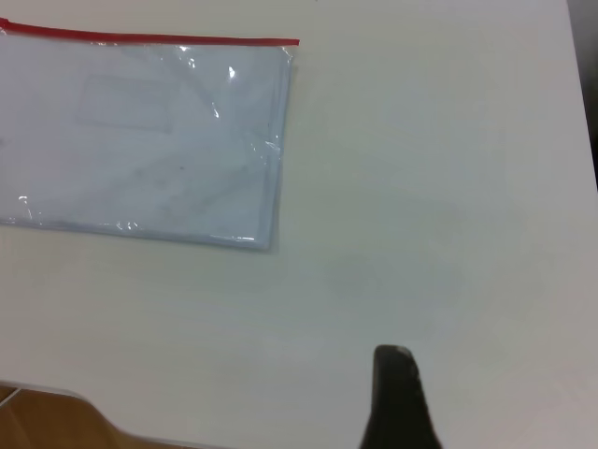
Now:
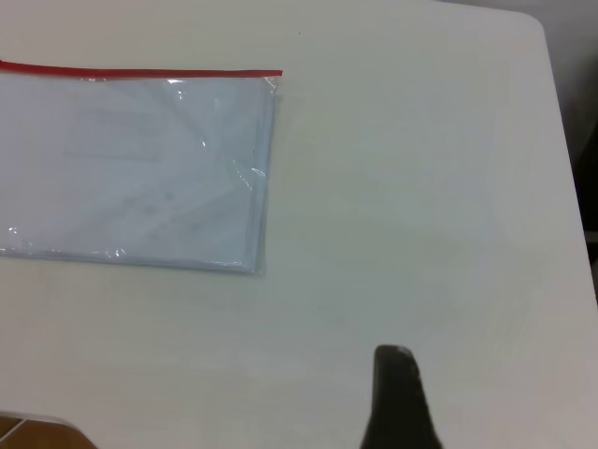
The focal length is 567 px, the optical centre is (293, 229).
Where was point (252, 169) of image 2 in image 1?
[266, 143]
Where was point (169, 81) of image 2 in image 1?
[183, 48]
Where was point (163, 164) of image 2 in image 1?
[175, 134]
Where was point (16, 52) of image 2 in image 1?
[24, 13]
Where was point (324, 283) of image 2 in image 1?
[338, 263]
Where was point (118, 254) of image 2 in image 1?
[130, 227]
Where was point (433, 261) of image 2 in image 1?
[449, 243]
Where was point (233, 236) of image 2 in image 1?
[245, 211]
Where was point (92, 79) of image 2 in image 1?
[102, 44]
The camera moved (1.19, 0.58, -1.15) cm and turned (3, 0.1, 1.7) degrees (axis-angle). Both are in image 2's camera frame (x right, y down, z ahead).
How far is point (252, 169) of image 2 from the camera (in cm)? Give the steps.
In image 1: (266, 143)
Lens distortion: small
Without the rotation = (266, 143) rotated by (-3, -0.1, -1.7) degrees = (263, 174)
Parallax in x = 263 - 252 = 11 px
Pixels from centre = 263 - 293 = -30 px
Depth = (focal length * move right - pixels from centre * move ahead) / parallax = (567 * 1.19 - (-30) * (-1.15)) / 11 = (674.73 - 34.5) / 11 = 640.23 / 11 = 58.2 cm
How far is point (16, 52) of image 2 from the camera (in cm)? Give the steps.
In image 1: (24, 13)
Lens distortion: small
Without the rotation = (24, 13) rotated by (-3, -0.1, -1.7) degrees = (22, 54)
Parallax in x = 22 - 16 = 6 px, too small to triangulate
Depth ≈ 63.6 cm
